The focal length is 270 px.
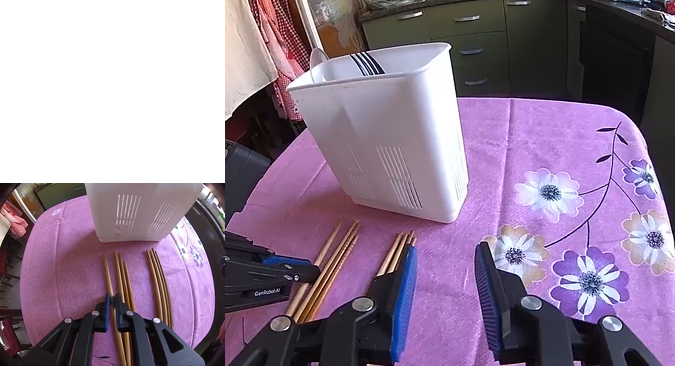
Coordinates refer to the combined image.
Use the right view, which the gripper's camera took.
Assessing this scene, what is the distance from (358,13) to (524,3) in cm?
103.4

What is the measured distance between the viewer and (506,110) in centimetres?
40.8

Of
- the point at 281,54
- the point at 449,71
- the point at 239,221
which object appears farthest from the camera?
the point at 281,54

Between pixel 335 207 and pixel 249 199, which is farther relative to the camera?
pixel 249 199

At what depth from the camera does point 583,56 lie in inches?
49.05

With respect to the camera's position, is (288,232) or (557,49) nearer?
(288,232)

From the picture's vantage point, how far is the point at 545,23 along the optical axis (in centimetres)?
140.1

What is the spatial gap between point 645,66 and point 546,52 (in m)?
0.918

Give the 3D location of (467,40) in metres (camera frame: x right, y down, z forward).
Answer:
(0.116, -0.885, 1.525)

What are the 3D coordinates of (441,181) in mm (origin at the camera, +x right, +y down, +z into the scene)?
(-7, -1, 223)

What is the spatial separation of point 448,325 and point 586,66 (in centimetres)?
148.3

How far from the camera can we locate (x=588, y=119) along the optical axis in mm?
361

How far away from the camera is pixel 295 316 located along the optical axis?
0.207 metres

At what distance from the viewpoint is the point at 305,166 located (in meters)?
0.394

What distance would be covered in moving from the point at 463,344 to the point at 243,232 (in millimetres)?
339

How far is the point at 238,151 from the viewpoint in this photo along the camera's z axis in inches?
4.98

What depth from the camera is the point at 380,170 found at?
238mm
